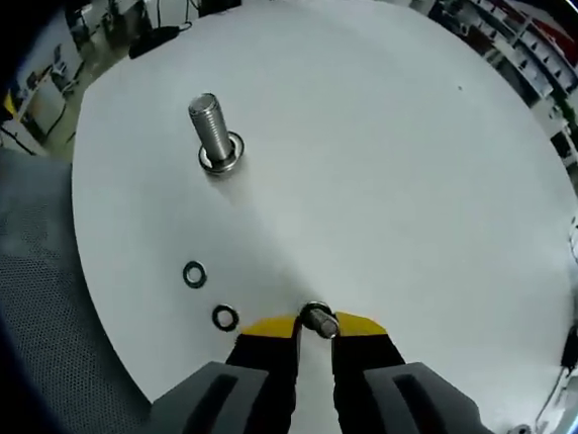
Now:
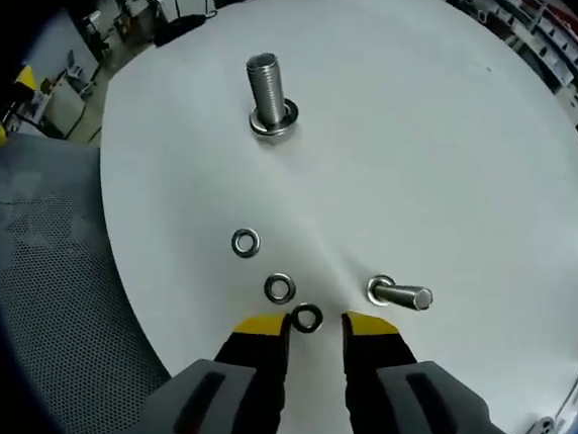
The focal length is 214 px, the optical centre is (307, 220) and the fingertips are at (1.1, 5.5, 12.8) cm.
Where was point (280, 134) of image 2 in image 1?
[227, 170]
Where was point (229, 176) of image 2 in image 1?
[181, 209]
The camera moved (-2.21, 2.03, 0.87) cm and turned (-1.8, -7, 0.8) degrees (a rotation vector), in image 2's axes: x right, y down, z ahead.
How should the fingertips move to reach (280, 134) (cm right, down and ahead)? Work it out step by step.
Same point in image 1: (227, 170)
Lens distortion: small
Without the rotation = (227, 170) rotated by (1.8, 7, -0.8) degrees = (254, 166)
Parallax in y = 166 - 134 = 32 px
Pixels from centre = 166 - 220 = -54 px
Depth = (focal length * move down - pixels from centre * move ahead) / parallax = (214 * 2.03 - (-54) * 0.87) / 32 = (434.42 - (-46.98)) / 32 = 481.4 / 32 = 15.0 cm
Right of the camera ≈ -2.1 cm
Down from the camera ≈ -6.4 cm
From the fingertips = (right, down, depth) - fingertips = (-2.1, -6.4, 15.0) - (1.1, 5.5, 12.8) = (-3.2, -11.9, 2.2) cm
Between the fingers? no
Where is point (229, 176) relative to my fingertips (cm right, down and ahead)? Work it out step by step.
Same point in image 1: (181, 209)
Lens distortion: large, but it mostly cancels out here
Without the rotation = (181, 209) rotated by (1.8, 7, -0.8) degrees = (214, 205)
Parallax in y = 205 - 176 = 29 px
Pixels from centre = 205 - 220 = -15 px
Depth = (focal length * move down - pixels from centre * move ahead) / parallax = (214 * 2.03 - (-15) * 0.87) / 29 = (434.42 - (-13.05)) / 29 = 447.47 / 29 = 15.4 cm
Right of the camera ≈ -6.0 cm
Down from the camera ≈ -3.3 cm
From the fingertips = (right, down, depth) - fingertips = (-6.0, -3.3, 15.4) - (1.1, 5.5, 12.8) = (-7.1, -8.8, 2.6) cm
Between the fingers? no
